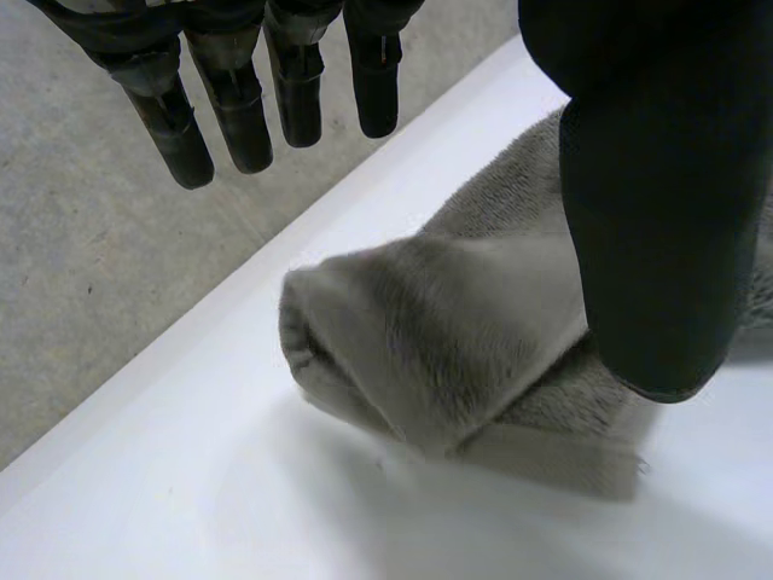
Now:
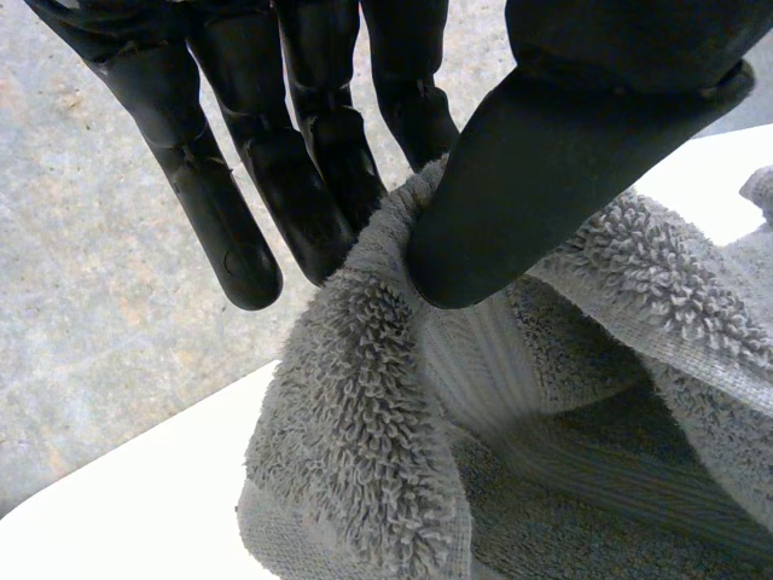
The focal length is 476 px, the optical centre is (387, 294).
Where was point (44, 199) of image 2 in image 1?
out of view
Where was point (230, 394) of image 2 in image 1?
[121, 377]
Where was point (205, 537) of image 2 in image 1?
[98, 523]
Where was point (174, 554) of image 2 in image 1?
[66, 551]
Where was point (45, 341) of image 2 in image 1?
out of view
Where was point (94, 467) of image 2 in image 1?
out of view
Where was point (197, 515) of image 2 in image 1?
[89, 505]
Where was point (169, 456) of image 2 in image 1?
[61, 456]
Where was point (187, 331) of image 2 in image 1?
[54, 323]
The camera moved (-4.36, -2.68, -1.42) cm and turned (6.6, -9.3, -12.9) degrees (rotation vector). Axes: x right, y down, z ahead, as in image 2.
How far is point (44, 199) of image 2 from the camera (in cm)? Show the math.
In image 1: out of view, so can't triangulate
Depth by eye: about 56.9 cm
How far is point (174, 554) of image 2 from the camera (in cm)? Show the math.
In image 1: (66, 551)
Lens distortion: small
With the camera's turn undone = (66, 551) rotated by (-6.6, 9.3, 12.9) degrees = (102, 527)
Parallax in x = 102 - 174 = -72 px
Pixels from centre = 102 - 387 = -285 px
Depth = (focal length * move right - pixels from centre * move ahead) / parallax = (476 * (-4.36) - (-285) * (-1.42)) / (-72) = (-2075.36 - 404.7) / (-72) = -2480.06 / (-72) = 34.4 cm
